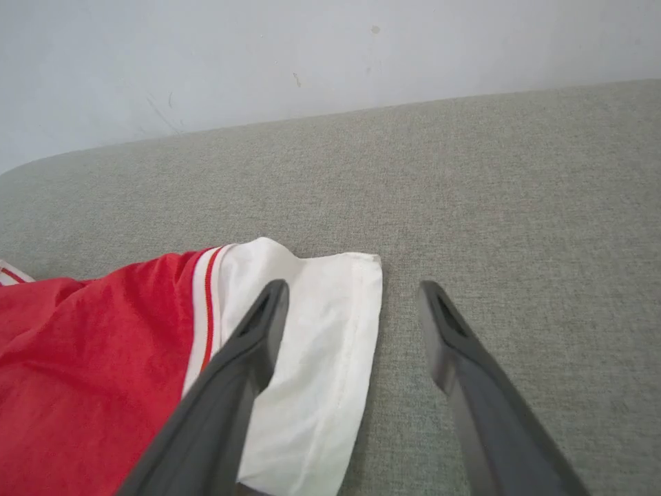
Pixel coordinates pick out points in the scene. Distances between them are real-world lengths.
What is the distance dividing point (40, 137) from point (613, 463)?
950mm

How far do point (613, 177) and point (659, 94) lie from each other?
151mm

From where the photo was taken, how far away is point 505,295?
178 mm

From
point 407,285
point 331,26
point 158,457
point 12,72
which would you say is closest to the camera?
point 158,457

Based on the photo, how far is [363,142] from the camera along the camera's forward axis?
0.318 m

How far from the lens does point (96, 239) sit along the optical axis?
0.995 feet

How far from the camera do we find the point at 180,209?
304 millimetres

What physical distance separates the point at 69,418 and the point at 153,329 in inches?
2.16

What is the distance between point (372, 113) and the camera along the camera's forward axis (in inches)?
14.45

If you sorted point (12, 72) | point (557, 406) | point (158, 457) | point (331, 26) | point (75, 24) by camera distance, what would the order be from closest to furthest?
point (158, 457), point (557, 406), point (331, 26), point (75, 24), point (12, 72)

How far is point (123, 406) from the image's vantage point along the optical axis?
17.4 centimetres

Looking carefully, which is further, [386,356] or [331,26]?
[331,26]

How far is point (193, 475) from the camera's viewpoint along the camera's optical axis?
0.190 feet

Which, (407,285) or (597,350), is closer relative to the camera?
(597,350)

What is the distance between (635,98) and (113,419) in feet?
1.485

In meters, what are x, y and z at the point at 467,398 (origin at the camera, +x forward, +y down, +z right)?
(0.068, 0.031, 0.028)

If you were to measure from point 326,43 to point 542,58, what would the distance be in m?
0.281

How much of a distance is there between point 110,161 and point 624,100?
565mm

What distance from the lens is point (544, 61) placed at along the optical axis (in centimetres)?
40.9

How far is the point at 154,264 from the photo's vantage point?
0.226 m

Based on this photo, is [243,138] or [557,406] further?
[243,138]

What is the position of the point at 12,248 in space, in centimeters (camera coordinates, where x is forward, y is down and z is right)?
(33.6, 0.0, -30.5)

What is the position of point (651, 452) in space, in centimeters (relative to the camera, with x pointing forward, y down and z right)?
(12.3, 8.3, 12.9)
